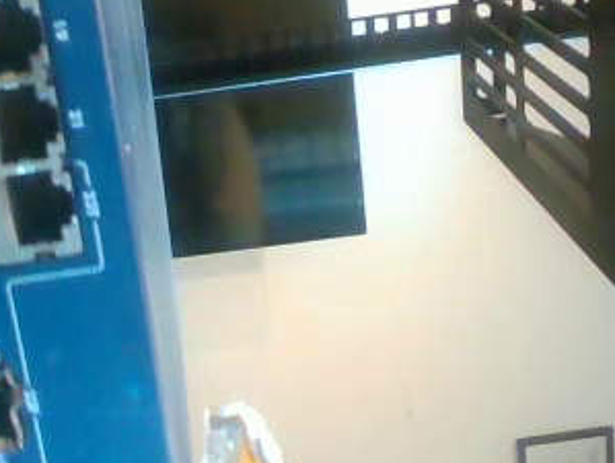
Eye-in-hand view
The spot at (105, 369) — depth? about 213 mm
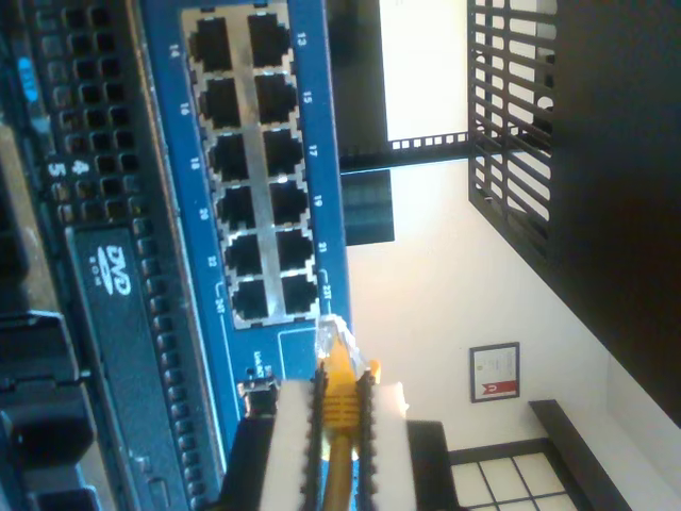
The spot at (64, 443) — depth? about 182 mm
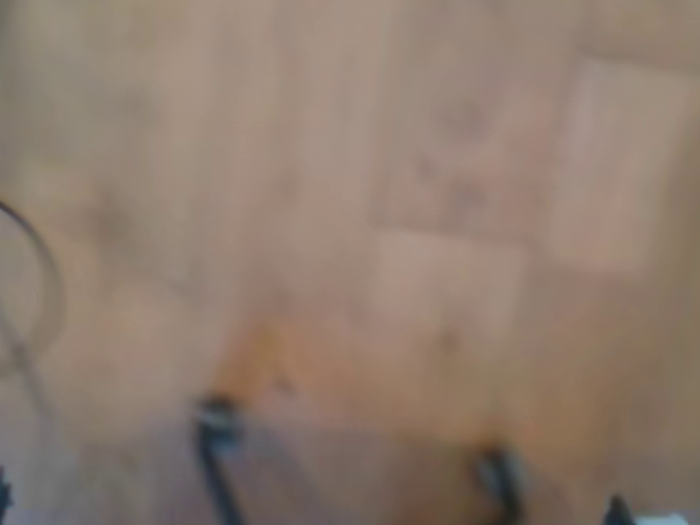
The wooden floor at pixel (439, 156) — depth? about 426 mm
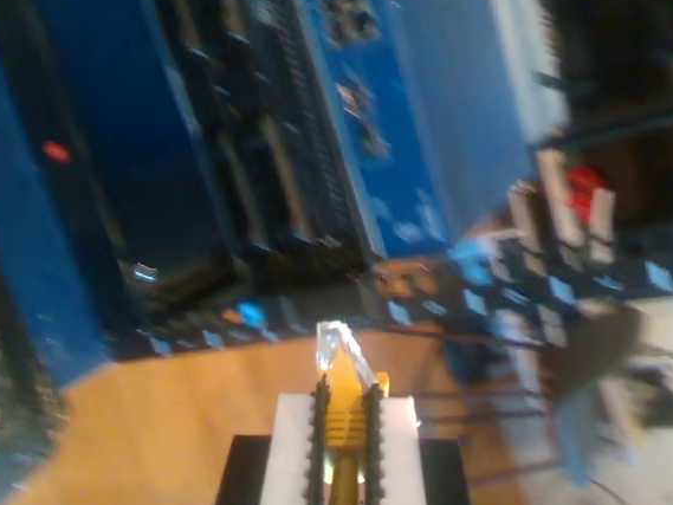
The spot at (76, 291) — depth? about 490 mm
